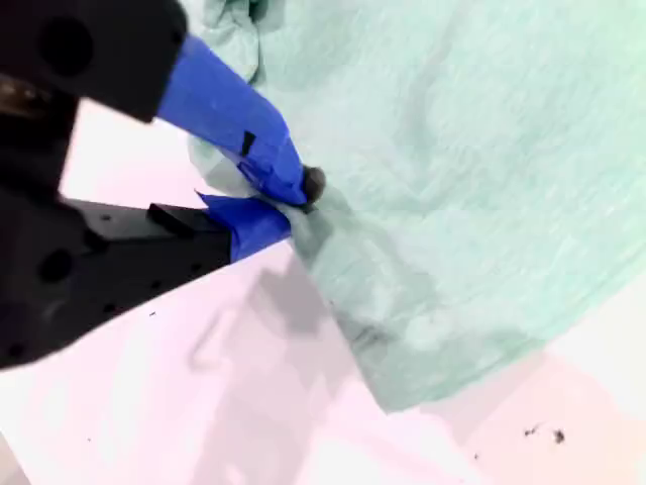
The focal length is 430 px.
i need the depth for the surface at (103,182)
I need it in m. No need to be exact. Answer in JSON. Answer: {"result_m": 0.23}
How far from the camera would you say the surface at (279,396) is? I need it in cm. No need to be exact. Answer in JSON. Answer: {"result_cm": 17}
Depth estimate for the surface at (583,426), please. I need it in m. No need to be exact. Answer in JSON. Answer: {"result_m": 0.11}
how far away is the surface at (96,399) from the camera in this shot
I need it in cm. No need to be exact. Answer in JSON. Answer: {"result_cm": 22}
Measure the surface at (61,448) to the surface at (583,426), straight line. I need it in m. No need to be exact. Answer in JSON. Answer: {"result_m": 0.25}
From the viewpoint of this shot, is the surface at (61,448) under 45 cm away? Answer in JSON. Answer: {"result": true}
